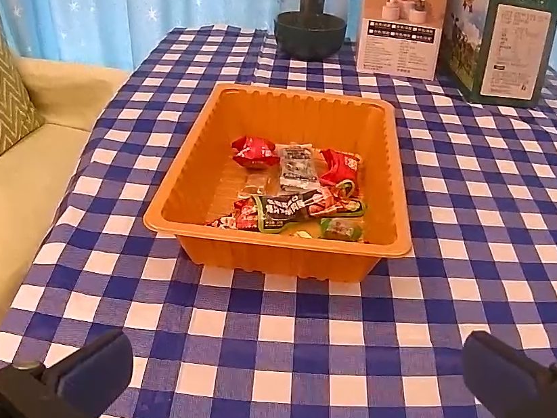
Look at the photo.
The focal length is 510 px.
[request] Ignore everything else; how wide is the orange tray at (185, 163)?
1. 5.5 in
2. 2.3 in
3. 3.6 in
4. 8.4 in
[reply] 4. 8.4 in
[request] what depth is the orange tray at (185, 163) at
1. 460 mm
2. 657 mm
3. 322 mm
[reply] 1. 460 mm
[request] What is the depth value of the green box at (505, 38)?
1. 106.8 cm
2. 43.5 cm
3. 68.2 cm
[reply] 3. 68.2 cm
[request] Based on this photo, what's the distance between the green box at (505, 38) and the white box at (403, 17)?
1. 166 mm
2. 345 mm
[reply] 1. 166 mm
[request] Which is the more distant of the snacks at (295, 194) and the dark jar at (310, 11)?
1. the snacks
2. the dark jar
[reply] 2. the dark jar
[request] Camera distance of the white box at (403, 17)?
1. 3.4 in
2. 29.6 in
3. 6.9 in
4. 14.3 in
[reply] 2. 29.6 in
